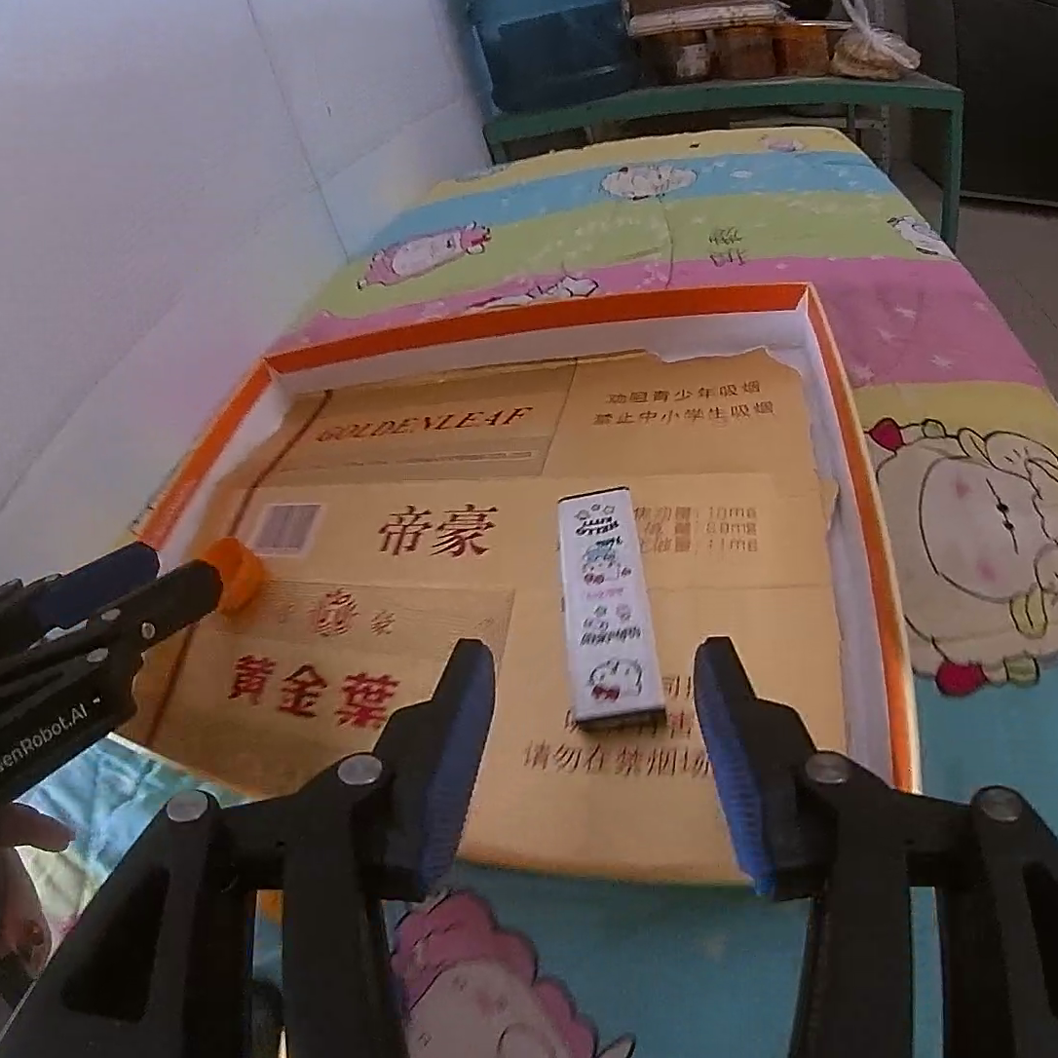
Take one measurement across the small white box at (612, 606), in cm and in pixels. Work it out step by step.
Real span: about 2.5 cm
Opposite edges: (564, 614), (647, 601)
Span in pixels = sqrt((647 - 564)^2 + (614 - 601)^2) = 84 px
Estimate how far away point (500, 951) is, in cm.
11.9
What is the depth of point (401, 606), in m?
0.200
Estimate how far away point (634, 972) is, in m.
0.111
